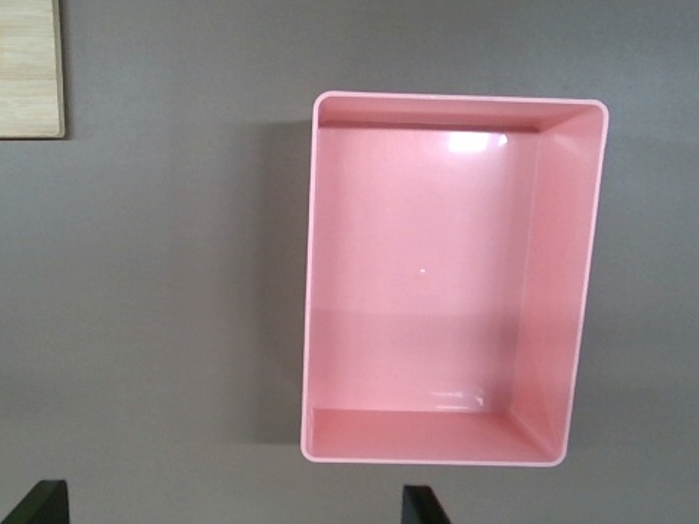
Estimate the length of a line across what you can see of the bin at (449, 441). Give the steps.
True size ≈ 25.6 cm
Edge pixels: (306, 275), (586, 286)
Size in pixels = √((586 − 306)² + (286 − 275)²) = 280 px
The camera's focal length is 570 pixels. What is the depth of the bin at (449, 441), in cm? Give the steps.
Distance = focal length × true size ÷ size in pixels = 570 × 25.6 ÷ 280 = 52.1 cm
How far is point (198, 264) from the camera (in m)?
0.58
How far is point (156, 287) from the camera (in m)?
0.59
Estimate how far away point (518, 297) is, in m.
0.59
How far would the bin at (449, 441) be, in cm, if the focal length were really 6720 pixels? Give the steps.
Distance = focal length × true size ÷ size in pixels = 6720 × 25.6 ÷ 280 = 614.4 cm
